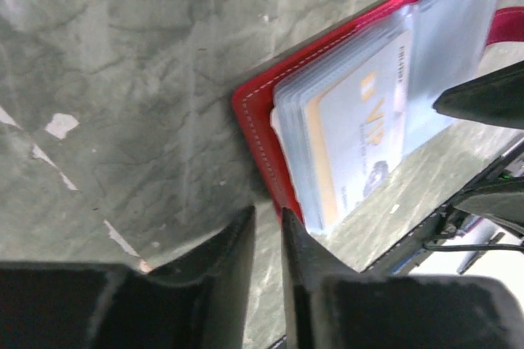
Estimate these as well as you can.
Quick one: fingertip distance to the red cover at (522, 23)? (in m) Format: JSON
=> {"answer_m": 0.187}
